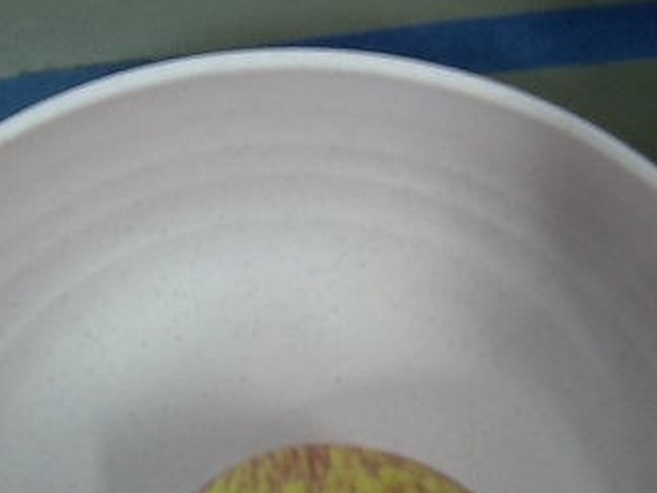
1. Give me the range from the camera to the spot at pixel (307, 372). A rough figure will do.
7 inches
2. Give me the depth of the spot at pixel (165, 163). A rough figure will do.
6 inches
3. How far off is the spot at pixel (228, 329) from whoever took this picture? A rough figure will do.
7 inches
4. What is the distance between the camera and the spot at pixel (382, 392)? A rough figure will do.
7 inches
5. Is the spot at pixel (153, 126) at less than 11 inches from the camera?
yes
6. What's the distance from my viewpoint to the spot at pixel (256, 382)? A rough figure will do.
7 inches
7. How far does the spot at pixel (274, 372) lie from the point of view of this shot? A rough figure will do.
7 inches
